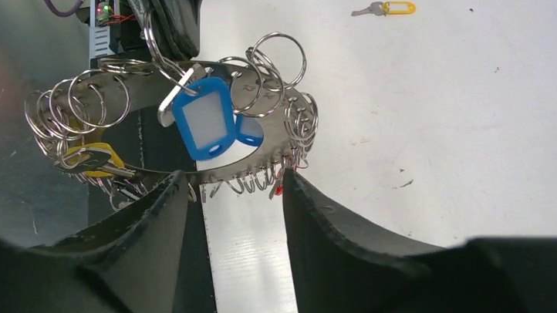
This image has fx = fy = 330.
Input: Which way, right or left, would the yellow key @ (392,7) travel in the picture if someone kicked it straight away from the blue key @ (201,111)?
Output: right
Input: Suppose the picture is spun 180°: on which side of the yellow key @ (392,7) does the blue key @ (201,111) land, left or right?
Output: right
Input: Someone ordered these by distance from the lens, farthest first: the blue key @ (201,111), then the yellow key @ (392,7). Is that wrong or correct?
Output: wrong
